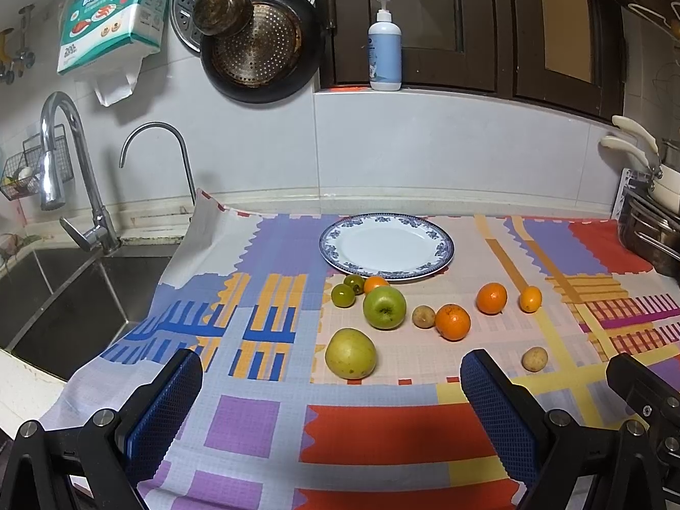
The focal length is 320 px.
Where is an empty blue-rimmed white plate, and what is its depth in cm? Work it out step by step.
Location: (430, 230)
Edges: (321, 234), (452, 258)
Apparent size = √((452 − 321)² + (258 − 234)²) = 133 px
Real size ≈ 22.1 cm
Distance = focal length × real size / apparent size = 320 × 22.1 / 133 = 53.2 cm
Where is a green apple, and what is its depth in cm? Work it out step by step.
Location: (384, 307)
Edges: (384, 285), (384, 330)
Apparent size = 330 − 285 = 45 px
Real size ≈ 5.0 cm
Distance = focal length × real size / apparent size = 320 × 5.0 / 45 = 35.6 cm
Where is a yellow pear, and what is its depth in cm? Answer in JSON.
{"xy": [350, 353], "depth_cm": 27.8}
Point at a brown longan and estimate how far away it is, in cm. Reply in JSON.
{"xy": [535, 358], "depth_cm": 26.9}
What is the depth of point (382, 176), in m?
0.580
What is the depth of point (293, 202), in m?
0.608
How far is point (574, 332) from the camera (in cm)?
31.2
